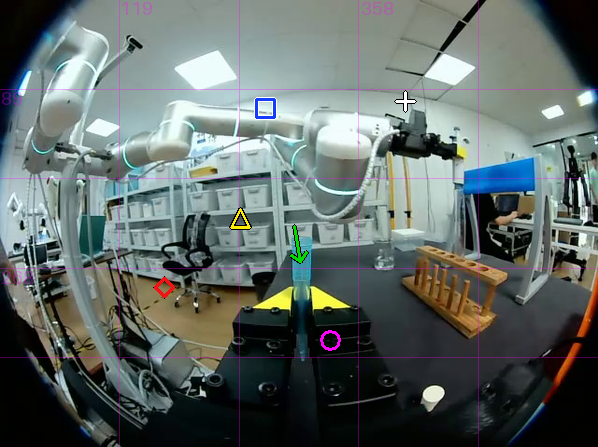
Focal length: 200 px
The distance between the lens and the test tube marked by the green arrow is 106 mm.
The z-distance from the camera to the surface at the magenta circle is 71 mm.
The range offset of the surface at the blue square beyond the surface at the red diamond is 449 mm.
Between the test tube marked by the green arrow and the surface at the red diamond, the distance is 2833 mm.
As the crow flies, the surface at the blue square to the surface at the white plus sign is 2149 mm.
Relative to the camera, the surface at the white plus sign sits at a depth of 2341 mm.
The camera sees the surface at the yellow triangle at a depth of 2430 mm.
